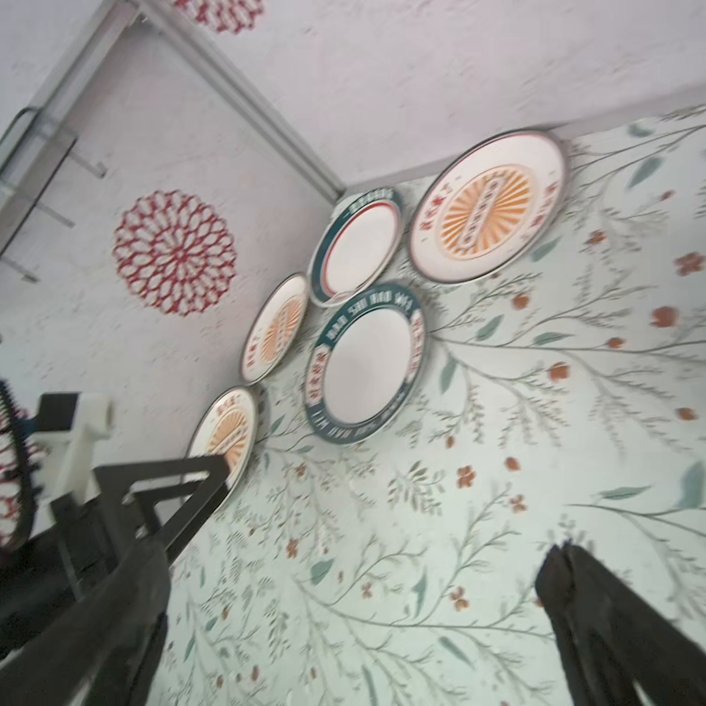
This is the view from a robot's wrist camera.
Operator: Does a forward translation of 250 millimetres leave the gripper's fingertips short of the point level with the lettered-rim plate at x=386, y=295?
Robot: yes
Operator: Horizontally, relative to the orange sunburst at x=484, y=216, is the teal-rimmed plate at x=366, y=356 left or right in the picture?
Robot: left
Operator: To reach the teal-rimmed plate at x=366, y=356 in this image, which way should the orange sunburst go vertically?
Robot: down
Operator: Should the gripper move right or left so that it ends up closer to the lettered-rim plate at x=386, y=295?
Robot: right
